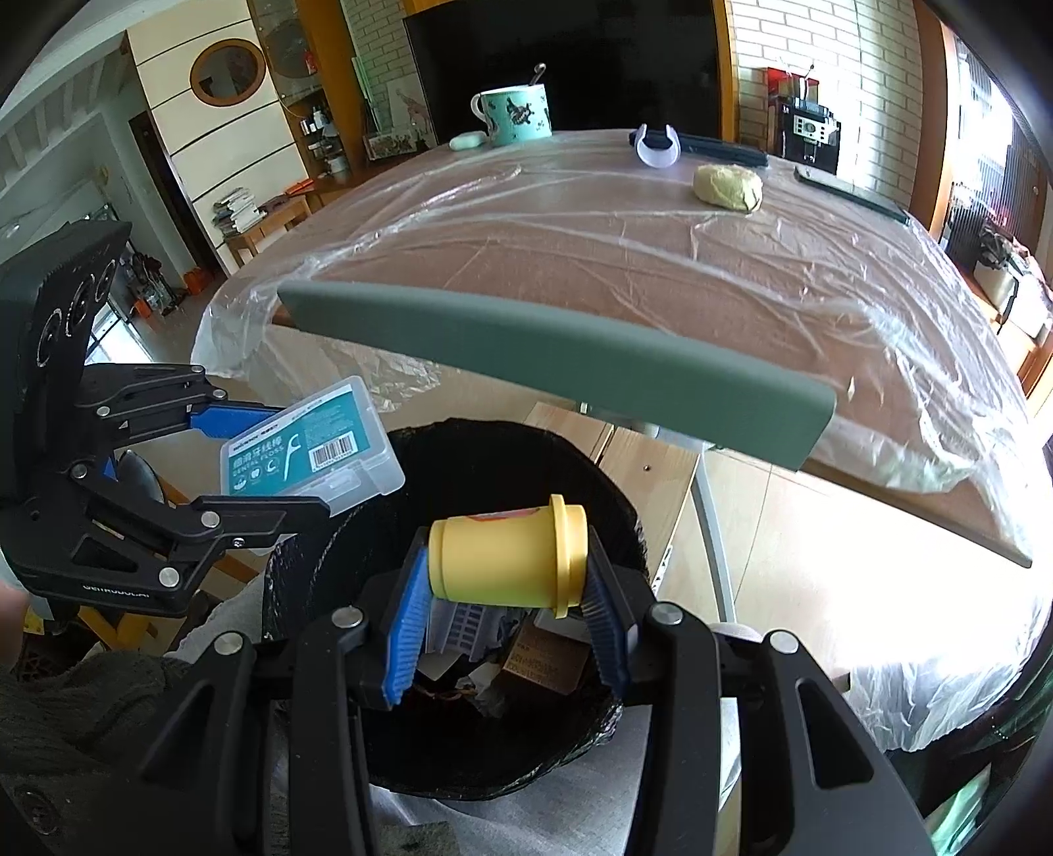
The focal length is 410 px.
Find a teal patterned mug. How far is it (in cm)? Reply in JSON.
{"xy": [513, 114], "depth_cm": 37.7}
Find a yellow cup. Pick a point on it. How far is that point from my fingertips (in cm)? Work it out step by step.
Where the fingertips would meet: pixel (509, 555), depth ≈ 12.9 cm
Yellow cup: pixel (524, 557), depth ≈ 10.4 cm
Forward = object depth − fingertip depth = 10.4 − 12.9 = -2.5 cm
Right of the fingertips ≈ 0.4 cm
Down from the fingertips ≈ -0.7 cm
Straight-line distance = √(forward² + right² + down²) = √((-2.5)² + 0.4² + (-0.7)²) = 2.6 cm
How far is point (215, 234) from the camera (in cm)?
179.2
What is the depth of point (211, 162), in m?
1.524
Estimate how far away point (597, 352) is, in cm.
13.8
